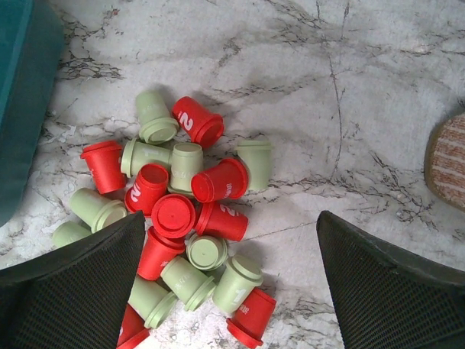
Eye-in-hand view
So if I just push forward from here, do I pass within 0.047 metres of the green-lidded cup located at (243, 275)?
A: Yes B: No
B
Still short of the green-lidded cup located at (243, 275) after the jaws advance 0.0092 metres straight ahead?
A: No B: Yes
B
